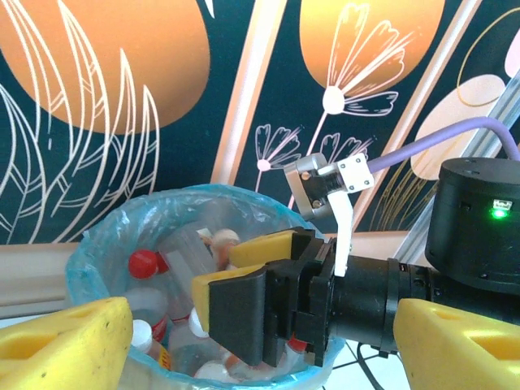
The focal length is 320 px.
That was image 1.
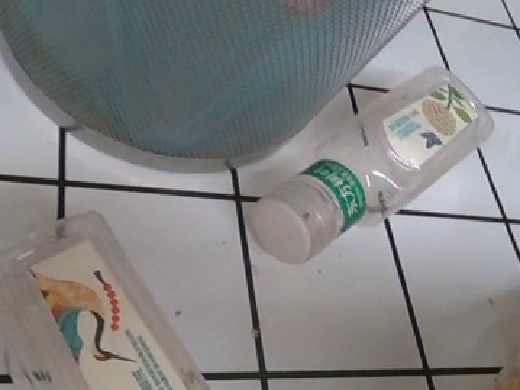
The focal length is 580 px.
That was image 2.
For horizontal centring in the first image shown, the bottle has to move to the right.
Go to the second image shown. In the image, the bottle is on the right.
